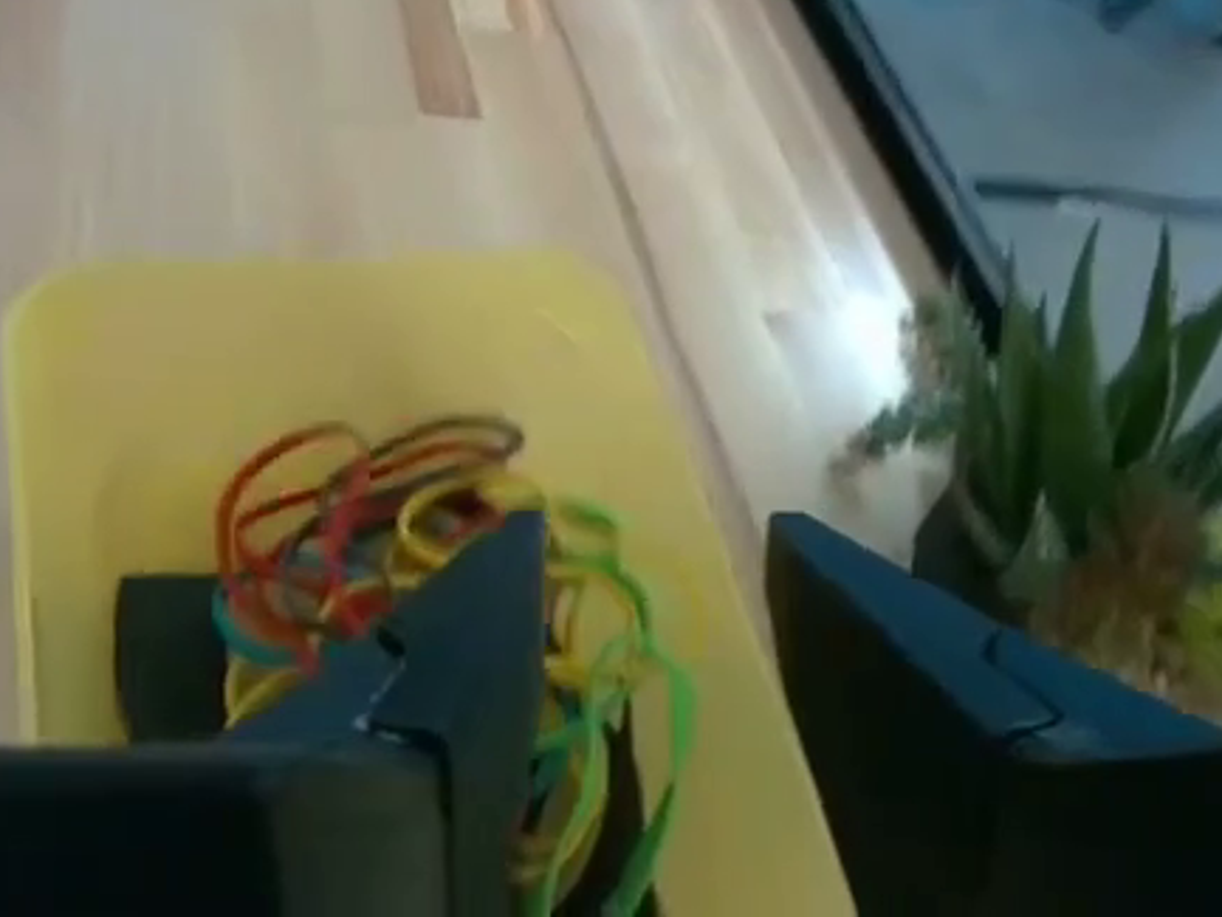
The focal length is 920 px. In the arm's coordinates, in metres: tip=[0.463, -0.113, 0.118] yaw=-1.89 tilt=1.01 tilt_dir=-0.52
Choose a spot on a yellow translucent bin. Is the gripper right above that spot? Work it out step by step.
Yellow translucent bin: at (179, 362)
Spot straight below the gripper: (466, 798)
Offset right in the image ≈ -0.077 m
Offset up in the image ≈ 0.071 m
Image right, in the arm's axes = (cos(yaw), sin(yaw)) = (cos(-1.89), sin(-1.89)) = (-0.314, -0.949)
Image up, in the arm's axes = (-sin(yaw), cos(yaw)) = (0.949, -0.314)
Move = offset right * image right + offset up * image up = -0.077 * (-0.314, -0.949) + 0.071 * (0.949, -0.314) = (0.092, 0.051) m
New position = tip + move = (0.463, -0.113) + (0.092, 0.051) = (0.555, -0.062) m
Distance to move = sqrt(0.092^2 + 0.051^2) = 0.105 m
Lined up (within 0.02 m)? 0.105 >= 0.02, so no
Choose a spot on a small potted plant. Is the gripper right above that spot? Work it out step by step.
Small potted plant: at (1087, 534)
Spot straight below the gripper: (466, 798)
Offset right in the image ≈ 0.118 m
Offset up in the image ≈ 0.044 m
Image right, in the arm's axes = (cos(yaw), sin(yaw)) = (cos(-1.89), sin(-1.89)) = (-0.314, -0.949)
Image up, in the arm's axes = (-sin(yaw), cos(yaw)) = (0.949, -0.314)
Move = offset right * image right + offset up * image up = 0.118 * (-0.314, -0.949) + 0.044 * (0.949, -0.314) = (0.005, -0.126) m
New position = tip + move = (0.463, -0.113) + (0.005, -0.126) = (0.468, -0.239) m
Distance to move = sqrt(0.005^2 + (-0.126)^2) = 0.126 m
Lined up (within 0.02 m)? 0.126 >= 0.02, so no
